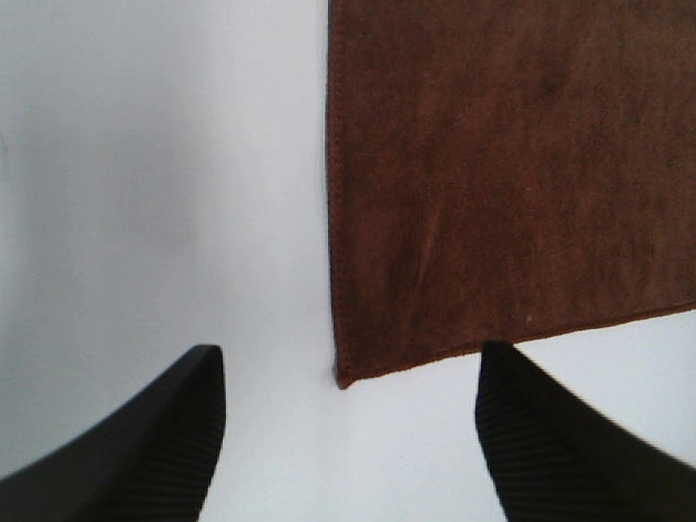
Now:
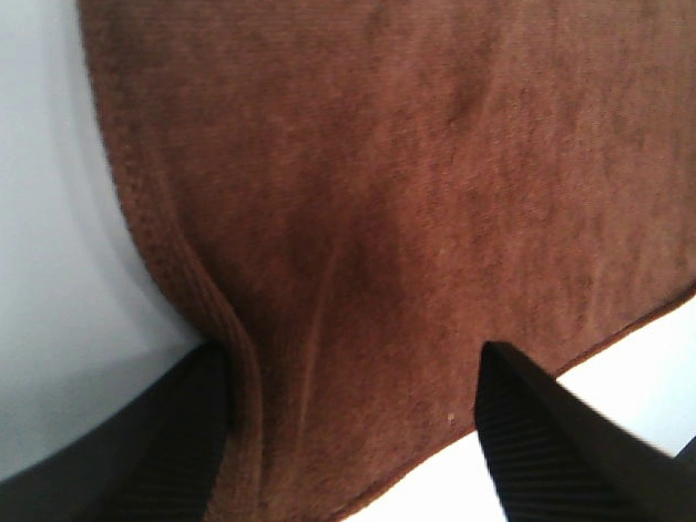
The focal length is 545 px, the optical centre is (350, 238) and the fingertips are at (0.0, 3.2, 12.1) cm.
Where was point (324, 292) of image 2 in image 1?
[444, 194]
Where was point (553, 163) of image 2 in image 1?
[620, 146]
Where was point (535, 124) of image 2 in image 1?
[606, 114]
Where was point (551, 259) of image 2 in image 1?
[617, 222]
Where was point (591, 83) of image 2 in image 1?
[653, 92]
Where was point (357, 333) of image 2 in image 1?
[464, 229]
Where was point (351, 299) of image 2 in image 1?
[462, 203]
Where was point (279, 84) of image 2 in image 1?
[428, 54]
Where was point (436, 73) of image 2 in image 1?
[529, 64]
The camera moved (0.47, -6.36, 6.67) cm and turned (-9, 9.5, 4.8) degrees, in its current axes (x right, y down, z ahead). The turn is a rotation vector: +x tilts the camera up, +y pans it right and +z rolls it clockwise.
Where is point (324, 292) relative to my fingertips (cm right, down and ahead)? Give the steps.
Same point in image 1: (444, 194)
Lens distortion: small
With the camera's turn undone = (444, 194) rotated by (9, -9.5, -4.8) degrees = (346, 103)
Shift in y = 103 - 292 = -189 px
Pixels from centre = 103 - 238 = -135 px
Depth = (focal length * move down - pixels from centre * move ahead) / shift = (545 * (-6.36) - (-135) * 6.67) / (-189) = (-3466.2 - (-900.45)) / (-189) = -2565.75 / (-189) = 13.6 cm
Right of the camera = (x - centre x) * depth / focal length = (324 - 350) * 13.6 / 545 = -0.6 cm
Down from the camera = (y - centre y) * depth / focal length = (292 - 238) * 13.6 / 545 = 1.3 cm
Offset = (right, down, depth) - fingertips = (-0.6, 1.3, 13.6) - (0.0, 3.2, 12.1) = (-0.6, -1.9, 1.5) cm
Between the fingers? no
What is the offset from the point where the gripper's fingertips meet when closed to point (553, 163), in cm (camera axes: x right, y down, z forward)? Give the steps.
Same point in image 1: (620, 146)
Lens distortion: small
With the camera's turn undone = (620, 146) rotated by (9, -9.5, -4.8) degrees = (512, 45)
Shift in y = 45 - 163 = -118 px
Pixels from centre = 45 - 238 = -193 px
Depth = (focal length * move down - pixels from centre * move ahead) / shift = (545 * (-6.36) - (-193) * 6.67) / (-118) = (-3466.2 - (-1287.31)) / (-118) = -2178.89 / (-118) = 18.5 cm
Right of the camera = (x - centre x) * depth / focal length = (553 - 350) * 18.5 / 545 = 6.9 cm
Down from the camera = (y - centre y) * depth / focal length = (163 - 238) * 18.5 / 545 = -2.5 cm
Offset = (right, down, depth) - fingertips = (6.9, -2.5, 18.5) - (0.0, 3.2, 12.1) = (6.9, -5.7, 6.4) cm
Between the fingers? no
